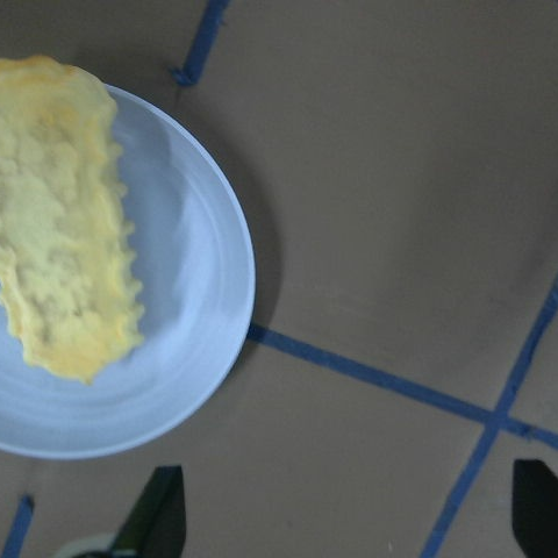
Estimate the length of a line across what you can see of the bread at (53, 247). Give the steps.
Physical size: about 15.0 cm
Edges: (28, 58), (71, 378)
Apparent size = sqrt((71 - 28)^2 + (378 - 58)^2) = 323 px
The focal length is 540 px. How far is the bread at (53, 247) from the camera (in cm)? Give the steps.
Depth = focal length * physical size / apparent size = 540 * 15.0 / 323 = 25.1 cm
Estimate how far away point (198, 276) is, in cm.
29.6
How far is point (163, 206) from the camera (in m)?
0.290
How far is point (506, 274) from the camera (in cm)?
31.6
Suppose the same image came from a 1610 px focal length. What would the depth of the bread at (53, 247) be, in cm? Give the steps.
Depth = focal length * physical size / apparent size = 1610 * 15.0 / 323 = 74.8 cm
